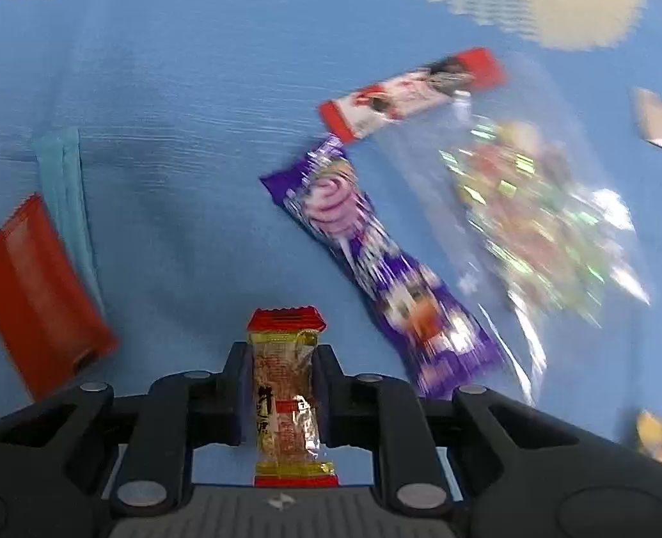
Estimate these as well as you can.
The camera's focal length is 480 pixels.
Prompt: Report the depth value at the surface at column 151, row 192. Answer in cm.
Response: 20.1 cm

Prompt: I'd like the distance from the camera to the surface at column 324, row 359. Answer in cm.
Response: 12.6 cm

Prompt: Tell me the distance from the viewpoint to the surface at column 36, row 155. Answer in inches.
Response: 7.8 in

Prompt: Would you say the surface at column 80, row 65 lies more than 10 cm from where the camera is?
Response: Yes

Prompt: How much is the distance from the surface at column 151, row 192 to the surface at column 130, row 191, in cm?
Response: 1.1 cm

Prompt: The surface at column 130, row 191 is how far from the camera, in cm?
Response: 20.0 cm

